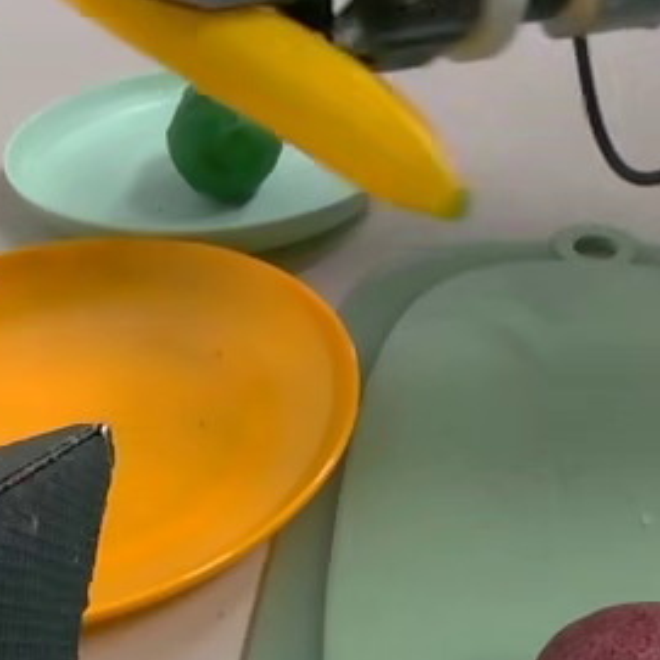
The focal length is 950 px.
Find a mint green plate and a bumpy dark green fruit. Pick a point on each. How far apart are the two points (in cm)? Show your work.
Mint green plate: at (98, 176), depth ≈ 47.1 cm
Bumpy dark green fruit: at (225, 142), depth ≈ 41.8 cm
Gap in the image plane ≈ 7.1 cm
Depth gap = 47.1 - 41.8 = 5.3 cm
Straight-line distance = √(gap in the image plane² + depth gap²) = √(7.1² + 5.3²) = 8.9 cm
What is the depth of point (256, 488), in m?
0.288
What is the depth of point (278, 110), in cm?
24.7
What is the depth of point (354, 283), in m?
0.393
